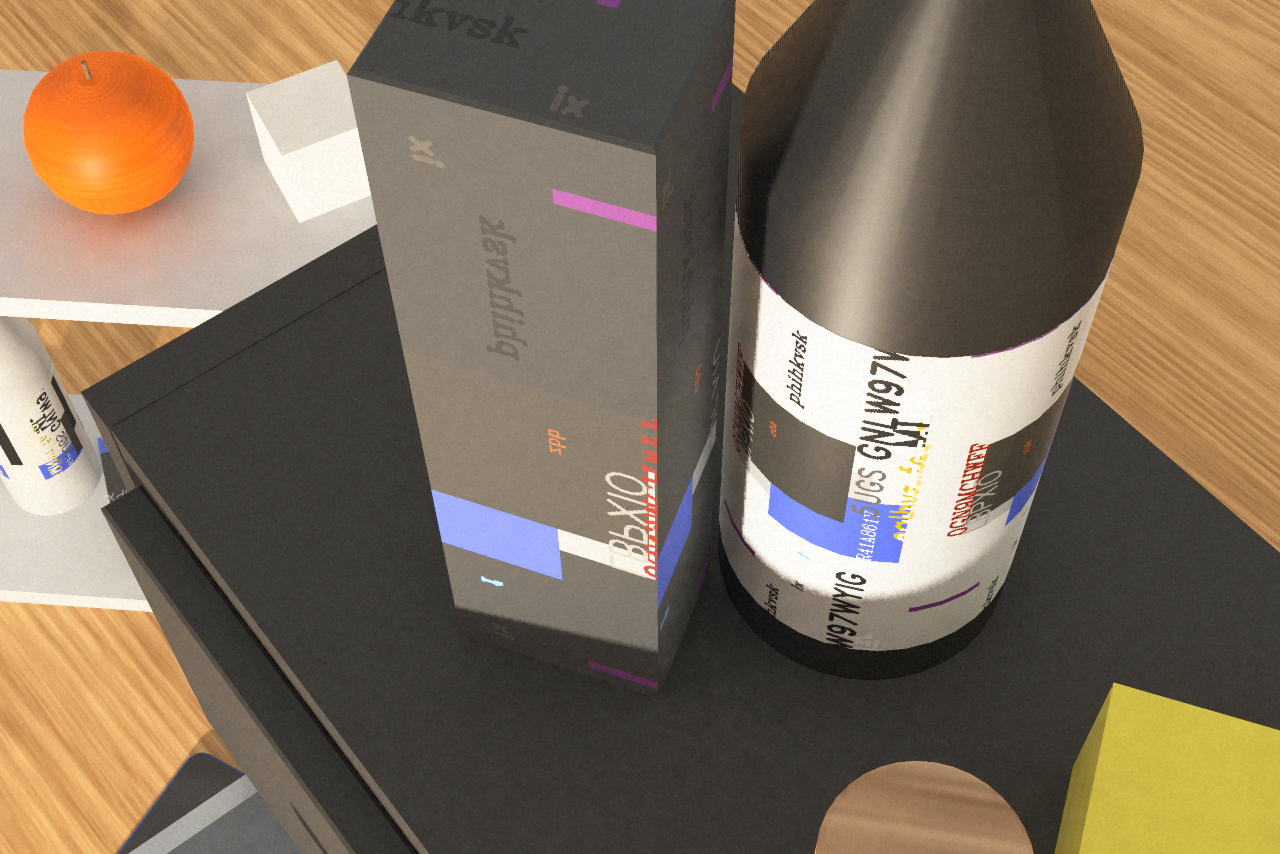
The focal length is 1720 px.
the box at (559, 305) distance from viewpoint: 11.3 inches
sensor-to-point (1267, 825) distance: 13.1 inches
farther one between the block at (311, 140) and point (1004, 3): the block at (311, 140)
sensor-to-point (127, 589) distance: 43.1 inches
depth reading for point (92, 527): 44.1 inches
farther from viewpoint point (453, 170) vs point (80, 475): point (80, 475)
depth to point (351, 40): 55.0 inches
